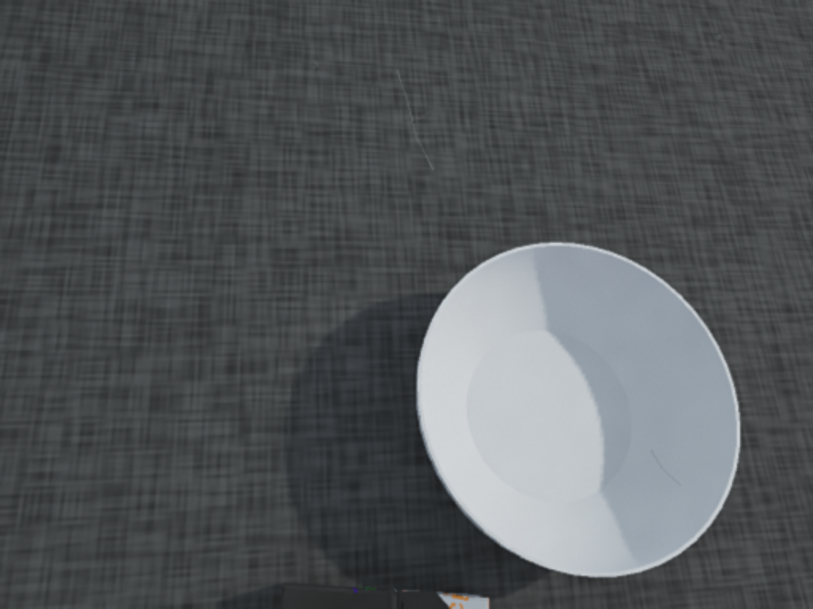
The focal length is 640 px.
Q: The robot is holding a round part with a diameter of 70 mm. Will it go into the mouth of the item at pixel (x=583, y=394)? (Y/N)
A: Y
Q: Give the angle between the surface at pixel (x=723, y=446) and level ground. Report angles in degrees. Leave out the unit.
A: 79
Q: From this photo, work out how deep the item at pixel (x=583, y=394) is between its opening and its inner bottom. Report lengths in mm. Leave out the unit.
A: 28
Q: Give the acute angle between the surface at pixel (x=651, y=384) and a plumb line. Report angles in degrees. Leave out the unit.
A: 52
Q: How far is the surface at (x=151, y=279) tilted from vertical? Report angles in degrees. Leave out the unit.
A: 90
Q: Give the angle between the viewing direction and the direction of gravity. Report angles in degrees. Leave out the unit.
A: 23
